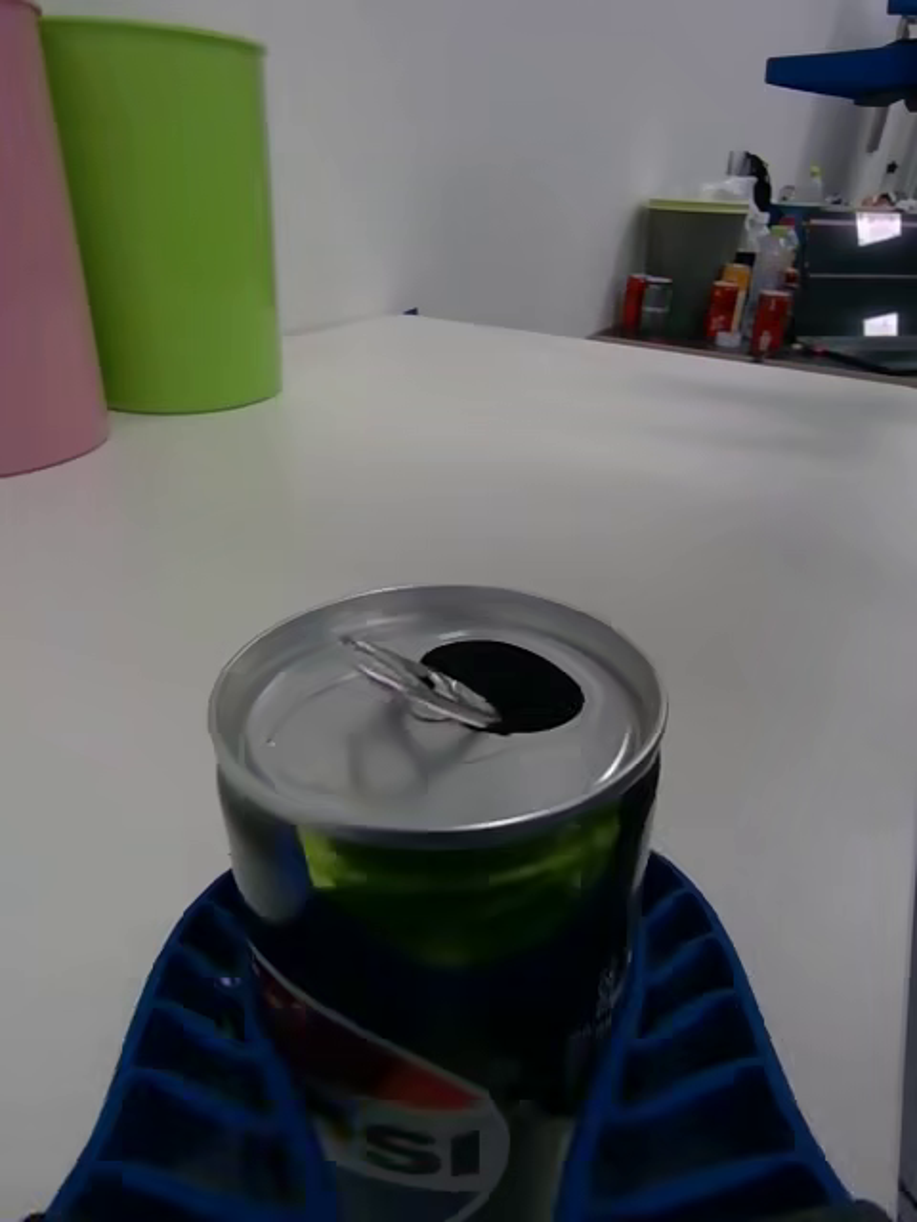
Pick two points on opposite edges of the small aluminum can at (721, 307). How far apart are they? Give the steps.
Real size ≈ 9.6 cm
Opposite edges: (717, 332), (727, 282)
Apparent size = √((727 − 717)² + (332 − 282)²) = 51 px
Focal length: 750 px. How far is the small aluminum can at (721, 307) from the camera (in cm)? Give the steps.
Distance from the camera = focal length × real size ÷ apparent size = 750 × 9.6 ÷ 51 = 141.2 cm
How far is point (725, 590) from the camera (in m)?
0.332
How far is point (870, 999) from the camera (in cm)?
16.7
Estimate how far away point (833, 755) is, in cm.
23.9
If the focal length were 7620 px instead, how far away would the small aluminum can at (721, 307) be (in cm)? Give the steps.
Distance from the camera = focal length × real size ÷ apparent size = 7620 × 9.6 ÷ 51 = 1434.4 cm
